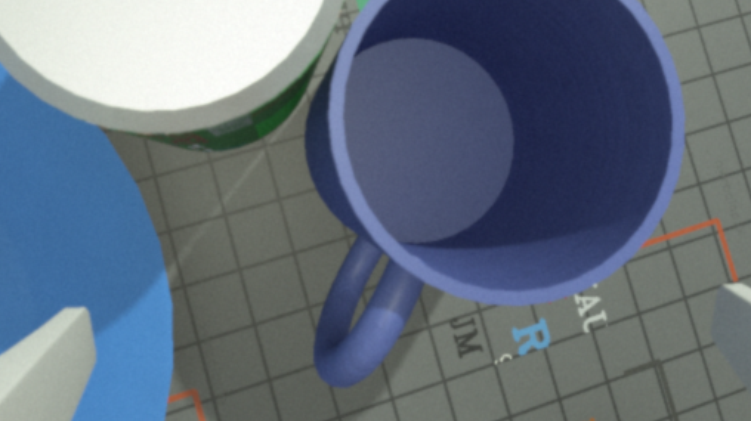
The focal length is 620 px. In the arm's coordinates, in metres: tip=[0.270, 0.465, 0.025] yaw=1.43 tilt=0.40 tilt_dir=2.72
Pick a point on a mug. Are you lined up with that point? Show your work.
Mug: at (488, 138)
Where the gripper would land: (336, 245)
Error right in the image ≈ 0.057 m
Error up in the image ≈ 0.037 m
Image right, in the arm's axes = (cos(yaw), sin(yaw)) = (cos(1.43), sin(1.43)) = (0.140, 0.990)
Image up, in the arm's axes = (-sin(yaw), cos(yaw)) = (-0.990, 0.140)
Move = error right · image right + error up · image up = 0.057 · (0.140, 0.990) + 0.037 · (-0.990, 0.140) = (-0.029, 0.062) m
New position = tip + move = (0.270, 0.465) + (-0.029, 0.062) = (0.241, 0.527) m
Distance to move = √((-0.029)² + 0.062²) = 0.068 m
Lined up (within 0.02 m)? 0.068 ≥ 0.02, so no
